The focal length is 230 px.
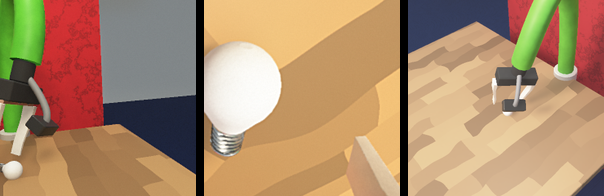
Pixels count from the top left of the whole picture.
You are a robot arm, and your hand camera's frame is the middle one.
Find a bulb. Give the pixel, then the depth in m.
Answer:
[236, 91], 0.075 m

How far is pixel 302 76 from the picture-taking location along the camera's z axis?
0.127 m

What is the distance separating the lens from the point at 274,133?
5.83 inches

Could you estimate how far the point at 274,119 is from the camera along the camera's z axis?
0.140 m

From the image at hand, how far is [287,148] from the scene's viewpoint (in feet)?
0.539

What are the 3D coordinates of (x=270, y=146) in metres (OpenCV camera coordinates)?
(-0.022, 0.034, 0.155)

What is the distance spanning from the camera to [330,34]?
0.380 ft

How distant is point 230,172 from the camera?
6.29 inches

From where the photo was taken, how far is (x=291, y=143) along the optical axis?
0.532 feet

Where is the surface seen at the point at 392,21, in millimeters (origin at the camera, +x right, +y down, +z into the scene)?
(55, -45, 126)

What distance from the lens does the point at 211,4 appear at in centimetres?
8.4
